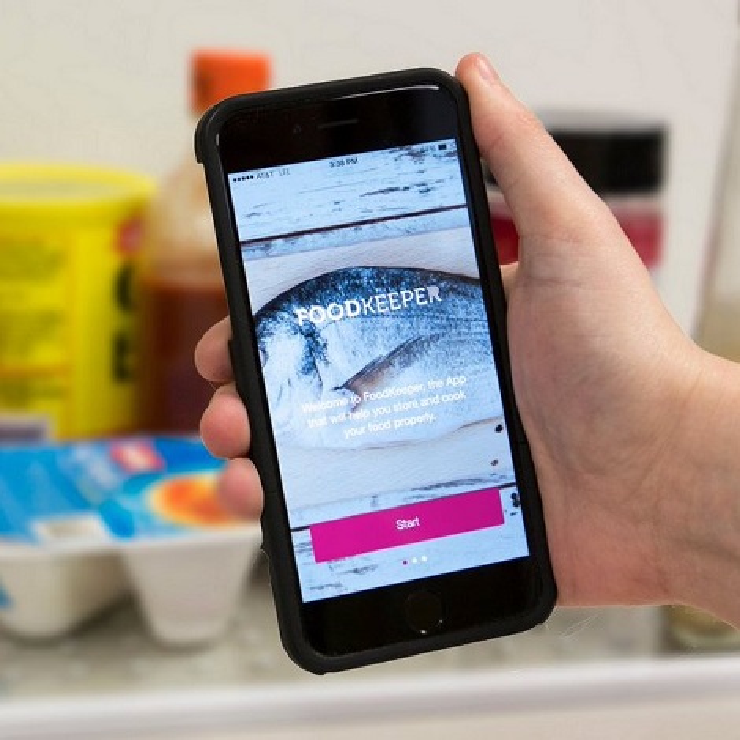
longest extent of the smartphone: 14.5 cm
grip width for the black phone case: 6.7 cm
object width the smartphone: 6.7 cm
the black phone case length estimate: 14.3 cm
